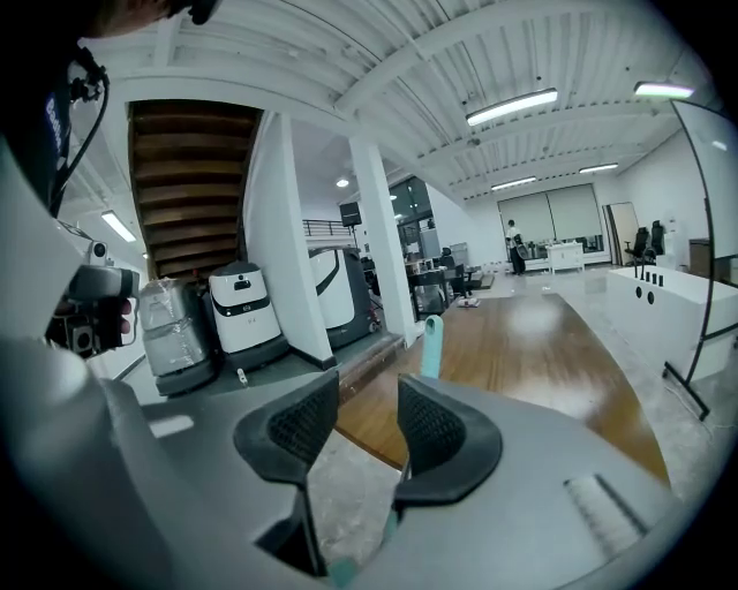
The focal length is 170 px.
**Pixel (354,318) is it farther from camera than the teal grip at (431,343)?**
Yes.

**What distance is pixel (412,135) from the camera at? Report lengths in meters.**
About 2.08 m.

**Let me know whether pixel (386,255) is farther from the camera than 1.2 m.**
Yes.

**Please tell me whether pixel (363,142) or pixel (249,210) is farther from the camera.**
Pixel (249,210).

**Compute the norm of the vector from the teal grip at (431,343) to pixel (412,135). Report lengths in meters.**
About 3.05 m.

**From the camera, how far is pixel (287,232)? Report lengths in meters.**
About 1.27 m.

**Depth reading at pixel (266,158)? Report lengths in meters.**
About 1.39 m.

